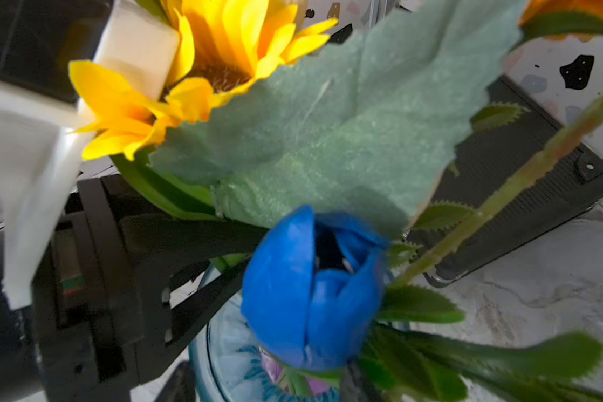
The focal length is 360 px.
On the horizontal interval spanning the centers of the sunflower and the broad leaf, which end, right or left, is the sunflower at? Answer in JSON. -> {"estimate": "left"}
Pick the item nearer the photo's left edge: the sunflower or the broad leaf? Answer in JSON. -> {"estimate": "the sunflower"}
